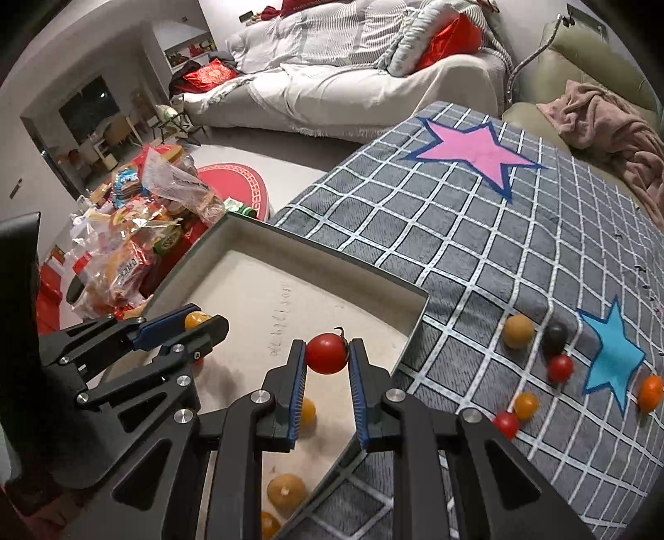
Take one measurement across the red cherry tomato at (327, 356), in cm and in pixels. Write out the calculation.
Actual size ≈ 1.9 cm
Endpoints: (320, 334), (334, 373)
Apparent size = √((334 − 320)² + (373 − 334)²) = 41 px
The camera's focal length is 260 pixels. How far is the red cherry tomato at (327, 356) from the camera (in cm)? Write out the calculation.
Depth = focal length × actual size ÷ apparent size = 260 × 1.9 ÷ 41 = 12.0 cm
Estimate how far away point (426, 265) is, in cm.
20.7
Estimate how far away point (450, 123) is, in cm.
34.1
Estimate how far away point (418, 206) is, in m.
0.250
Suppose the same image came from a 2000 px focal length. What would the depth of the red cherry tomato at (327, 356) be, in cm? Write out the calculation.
Depth = focal length × actual size ÷ apparent size = 2000 × 1.9 ÷ 41 = 92.7 cm
